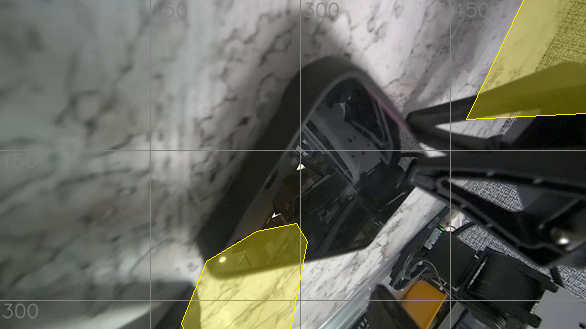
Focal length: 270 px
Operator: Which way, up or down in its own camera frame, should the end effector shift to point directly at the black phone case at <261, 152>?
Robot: up
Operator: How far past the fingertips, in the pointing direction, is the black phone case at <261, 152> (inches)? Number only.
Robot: 0.5
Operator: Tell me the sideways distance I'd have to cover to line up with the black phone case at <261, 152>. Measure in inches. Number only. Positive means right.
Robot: -0.2
